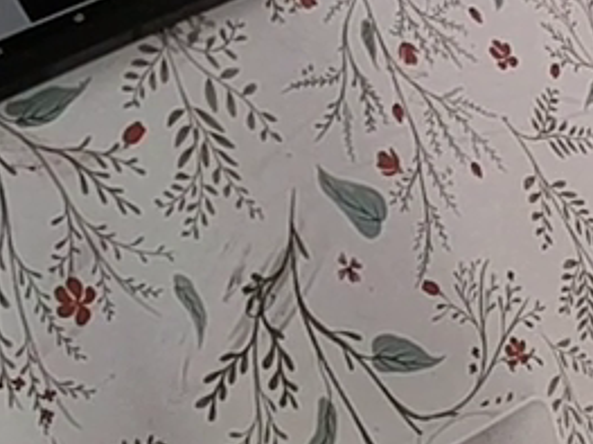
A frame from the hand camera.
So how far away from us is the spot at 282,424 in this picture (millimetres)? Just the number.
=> 255
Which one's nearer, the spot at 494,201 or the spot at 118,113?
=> spot at 118,113
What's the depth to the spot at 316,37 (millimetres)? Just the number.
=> 307
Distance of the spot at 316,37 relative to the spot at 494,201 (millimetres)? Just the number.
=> 105
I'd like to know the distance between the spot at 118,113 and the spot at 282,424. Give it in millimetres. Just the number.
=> 121
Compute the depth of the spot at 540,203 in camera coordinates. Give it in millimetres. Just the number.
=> 342
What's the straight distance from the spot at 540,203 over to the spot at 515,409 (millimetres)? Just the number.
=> 95
